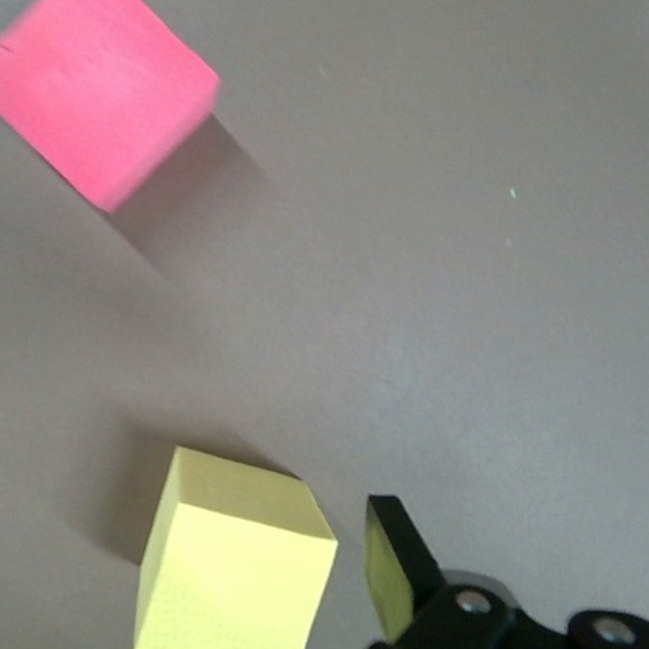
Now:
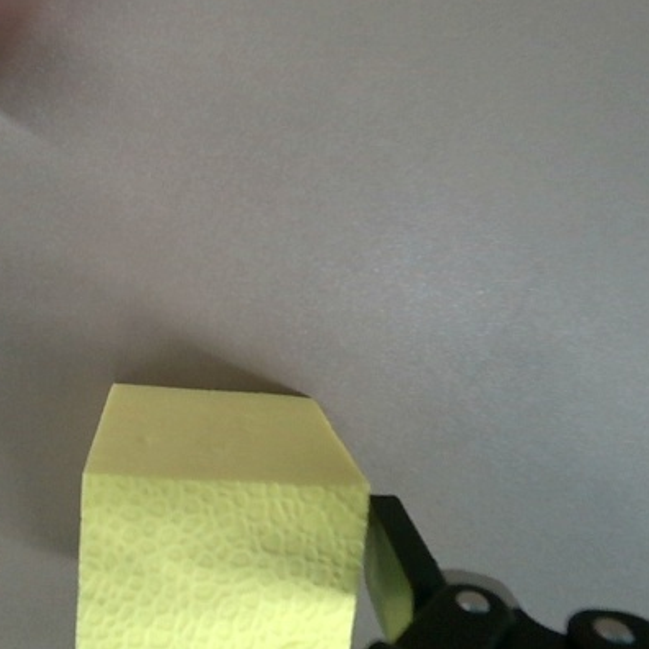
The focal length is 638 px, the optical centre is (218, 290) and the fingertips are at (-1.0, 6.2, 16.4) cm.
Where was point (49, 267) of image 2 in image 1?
[156, 363]
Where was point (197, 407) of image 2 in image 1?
[233, 474]
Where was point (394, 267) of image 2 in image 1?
[375, 404]
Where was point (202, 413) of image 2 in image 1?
[237, 477]
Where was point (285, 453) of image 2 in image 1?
[288, 512]
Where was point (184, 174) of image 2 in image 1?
[253, 323]
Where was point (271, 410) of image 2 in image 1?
[278, 483]
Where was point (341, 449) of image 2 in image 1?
[320, 516]
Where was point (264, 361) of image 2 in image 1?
[278, 451]
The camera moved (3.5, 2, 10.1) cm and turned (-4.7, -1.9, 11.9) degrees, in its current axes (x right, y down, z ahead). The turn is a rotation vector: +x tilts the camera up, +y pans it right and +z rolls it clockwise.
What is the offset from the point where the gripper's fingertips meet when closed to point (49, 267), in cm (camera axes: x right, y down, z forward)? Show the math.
Same point in image 1: (156, 363)
Lens distortion: small
With the camera's turn undone = (156, 363) rotated by (4.7, 1.9, -11.9) degrees = (188, 320)
Disparity in x = 188 − 49 = 139 px
Pixels from centre = 188 − 218 = -30 px
Depth = (focal length × move right − pixels from centre × move ahead) ÷ disparity = (638 × 3.5 − (-30) × 10.1) ÷ 139 = (2233 − (-303)) ÷ 139 = 2536 ÷ 139 = 18.2 cm
Right of the camera = (x − centre x) × depth ÷ focal length = (49 − 218) × 18.2 ÷ 638 = -4.8 cm
Down from the camera = (y − centre y) × depth ÷ focal length = (267 − 290) × 18.2 ÷ 638 = -0.7 cm
From the fingertips = (right, down, depth) − fingertips = (-4.8, -0.7, 18.2) − (-1.0, 6.2, 16.4) = (-3.8, -6.9, 1.8) cm
If I closed now, would that point be between the fingertips? no
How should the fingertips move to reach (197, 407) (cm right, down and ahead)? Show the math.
Same point in image 1: (233, 474)
Lens distortion: small
With the camera's turn undone = (233, 474) rotated by (4.7, 1.9, -11.9) degrees = (285, 410)
Disparity in x = 285 − 197 = 88 px
Pixels from centre = 285 − 218 = 67 px
Depth = (focal length × move right − pixels from centre × move ahead) ÷ disparity = (638 × 3.5 − 67 × 10.1) ÷ 88 = (2233 − 676.7) ÷ 88 = 1556.3 ÷ 88 = 17.7 cm
Right of the camera = (x − centre x) × depth ÷ focal length = (197 − 218) × 17.7 ÷ 638 = -0.6 cm
Down from the camera = (y − centre y) × depth ÷ focal length = (407 − 290) × 17.7 ÷ 638 = 3.2 cm
From the fingertips = (right, down, depth) − fingertips = (-0.6, 3.2, 17.7) − (-1.0, 6.2, 16.4) = (0.4, -3.0, 1.3) cm
If I closed now, would that point be between the fingertips? no
